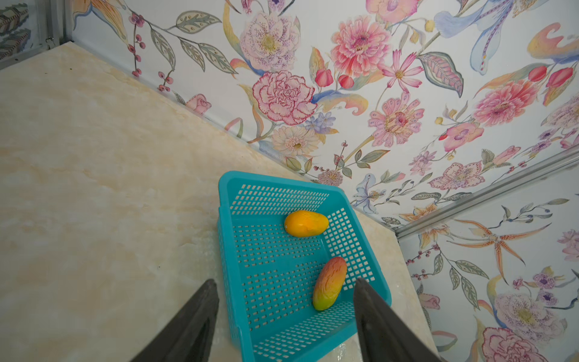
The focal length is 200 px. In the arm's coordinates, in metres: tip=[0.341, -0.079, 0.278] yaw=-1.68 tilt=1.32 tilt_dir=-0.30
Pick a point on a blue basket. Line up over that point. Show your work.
Blue basket: at (272, 263)
Where the gripper would land: (155, 354)
Offset right in the image ≈ 0.156 m
Offset up in the image ≈ 0.143 m
Image right, in the arm's axes = (cos(yaw), sin(yaw)) = (cos(-1.68), sin(-1.68)) = (-0.109, -0.994)
Image up, in the arm's axes = (-sin(yaw), cos(yaw)) = (0.994, -0.109)
Move = offset right * image right + offset up * image up = 0.156 * (-0.109, -0.994) + 0.143 * (0.994, -0.109) = (0.125, -0.171) m
New position = tip + move = (0.341, -0.079) + (0.125, -0.171) = (0.466, -0.250) m
Length of the move = sqrt(0.125^2 + (-0.171)^2) = 0.212 m
Lined up already (within 0.02 m)? 0.212 >= 0.02, so no
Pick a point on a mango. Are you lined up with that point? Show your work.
Mango: at (332, 275)
Where the gripper would land: (155, 354)
Offset right in the image ≈ 0.276 m
Offset up in the image ≈ 0.132 m
Image right, in the arm's axes = (cos(yaw), sin(yaw)) = (cos(-1.68), sin(-1.68)) = (-0.109, -0.994)
Image up, in the arm's axes = (-sin(yaw), cos(yaw)) = (0.994, -0.109)
Move = offset right * image right + offset up * image up = 0.276 * (-0.109, -0.994) + 0.132 * (0.994, -0.109) = (0.101, -0.289) m
New position = tip + move = (0.341, -0.079) + (0.101, -0.289) = (0.442, -0.368) m
Length of the move = sqrt(0.101^2 + (-0.289)^2) = 0.306 m
Lined up (within 0.02 m)? 0.306 >= 0.02, so no
